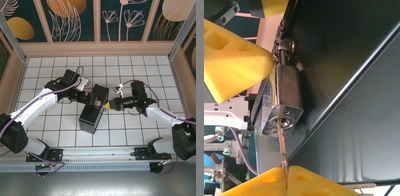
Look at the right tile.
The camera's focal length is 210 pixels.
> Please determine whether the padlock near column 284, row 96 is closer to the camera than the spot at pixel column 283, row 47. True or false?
true
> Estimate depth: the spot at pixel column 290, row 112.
The depth is 10.7 cm.
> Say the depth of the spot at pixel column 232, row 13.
It's about 19.8 cm away.
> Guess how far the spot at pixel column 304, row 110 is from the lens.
Looks like 11.4 cm.
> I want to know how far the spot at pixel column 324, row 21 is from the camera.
That's 9.3 cm.
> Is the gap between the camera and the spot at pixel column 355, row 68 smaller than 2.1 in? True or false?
false
